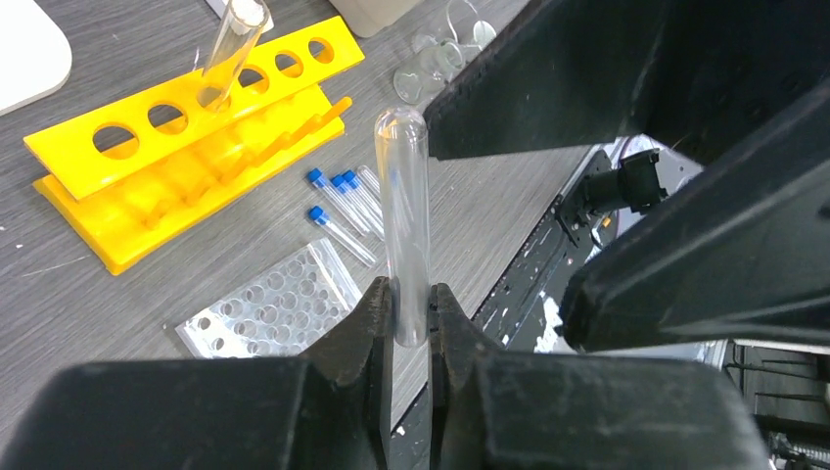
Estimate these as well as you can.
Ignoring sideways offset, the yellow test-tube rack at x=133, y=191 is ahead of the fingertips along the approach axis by 5 inches.
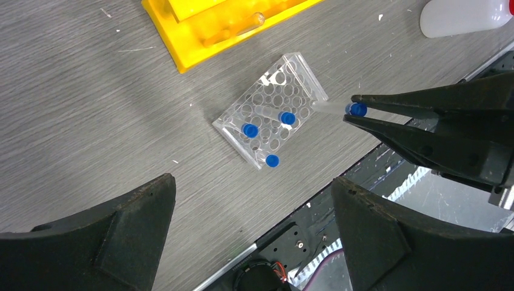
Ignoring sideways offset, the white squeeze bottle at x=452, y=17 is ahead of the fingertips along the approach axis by 12 inches.
